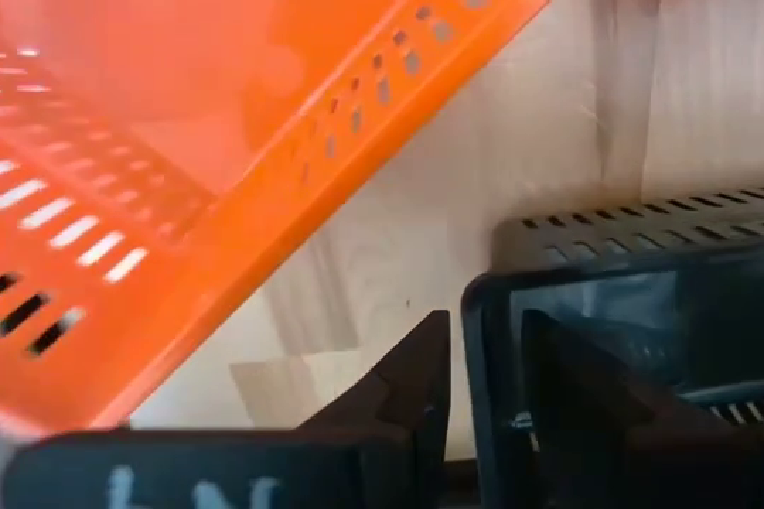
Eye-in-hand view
If the black basket seen at (702, 296) were slid sideways to the farther side edge of the photo, which edge would it reach, right or left? -> left
Where, left or right, would the black basket seen at (702, 296) be in a left-right mirrored copy of the picture? -> left
